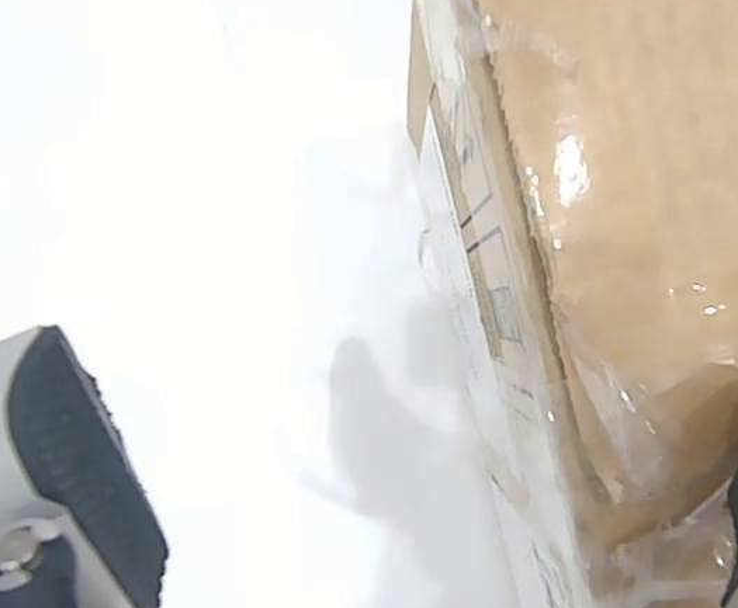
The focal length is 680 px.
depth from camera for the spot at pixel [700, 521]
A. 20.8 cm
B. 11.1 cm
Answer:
B
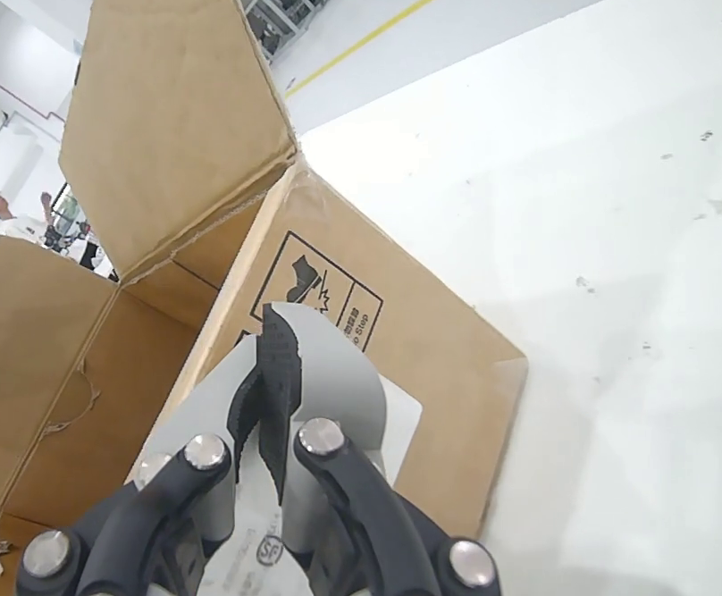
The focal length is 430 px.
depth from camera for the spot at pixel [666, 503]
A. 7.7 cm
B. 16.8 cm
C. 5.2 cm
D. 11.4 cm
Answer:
B
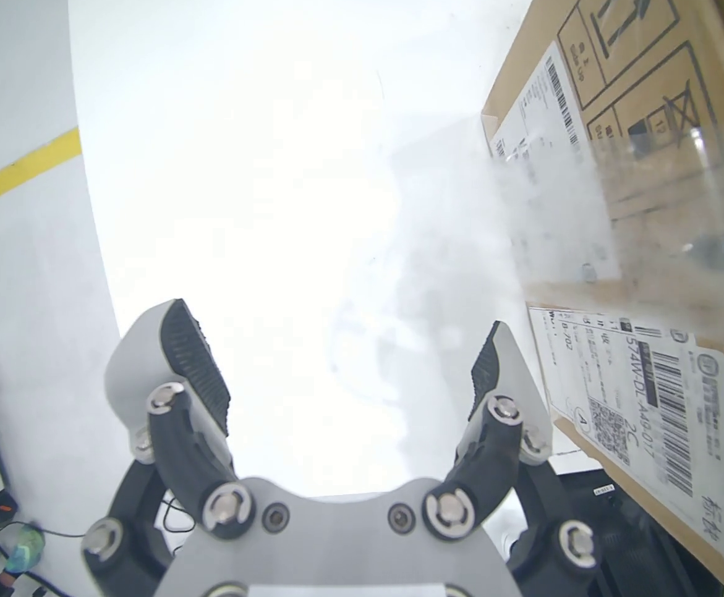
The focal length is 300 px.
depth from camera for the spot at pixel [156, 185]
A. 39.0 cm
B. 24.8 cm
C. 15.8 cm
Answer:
B
